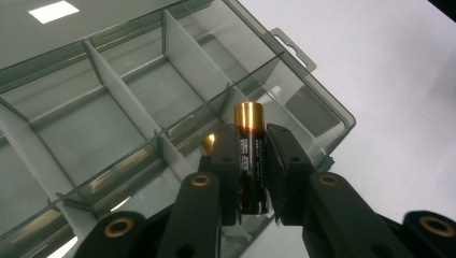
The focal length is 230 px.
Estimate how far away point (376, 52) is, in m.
0.243
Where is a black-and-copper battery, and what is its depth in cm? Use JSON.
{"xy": [248, 113], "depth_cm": 9.3}
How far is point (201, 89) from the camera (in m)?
0.161
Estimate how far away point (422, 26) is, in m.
0.284
